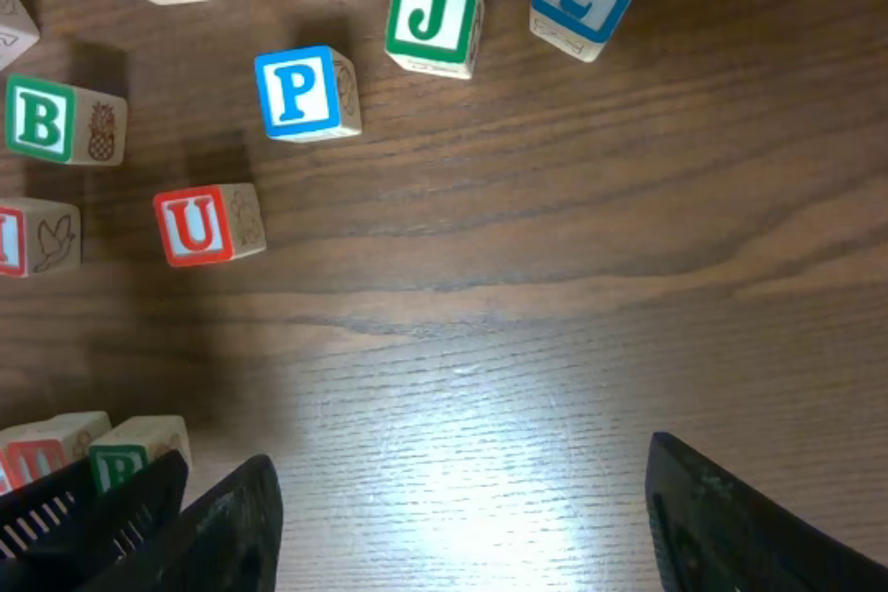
Input: Am I closer to the red-edged cube at <209, 216> or to the pineapple drawing at <102, 120>?
Output: That's the red-edged cube.
Input: What's the lateral misalignment of the block at <305, 76> relative to the jaws?
Output: About 0.053 meters left, I think.
Input: how much further does the gripper need to advance to be level with the block at <305, 76>
Output: About 0.139 meters, forward only.
